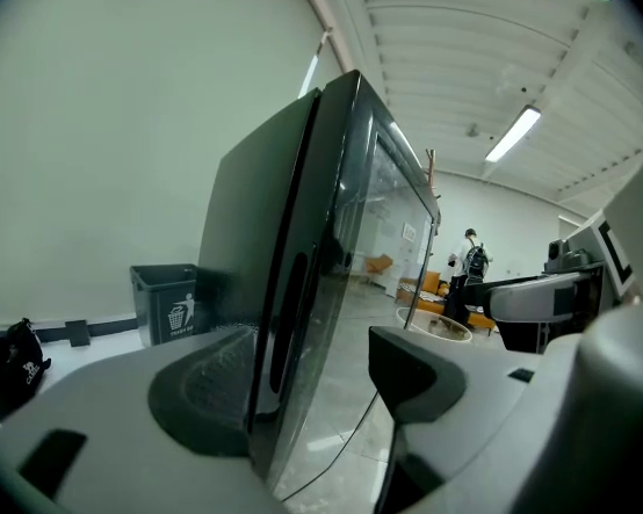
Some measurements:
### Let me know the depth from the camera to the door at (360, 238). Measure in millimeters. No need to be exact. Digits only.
147

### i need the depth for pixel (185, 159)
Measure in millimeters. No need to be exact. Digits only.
465

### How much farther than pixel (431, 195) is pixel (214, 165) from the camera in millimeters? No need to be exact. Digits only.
279

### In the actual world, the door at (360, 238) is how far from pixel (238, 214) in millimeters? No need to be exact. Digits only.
118

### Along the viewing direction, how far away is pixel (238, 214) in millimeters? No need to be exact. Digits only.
158

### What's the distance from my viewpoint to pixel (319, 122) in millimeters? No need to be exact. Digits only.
118

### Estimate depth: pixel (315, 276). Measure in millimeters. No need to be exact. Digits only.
113

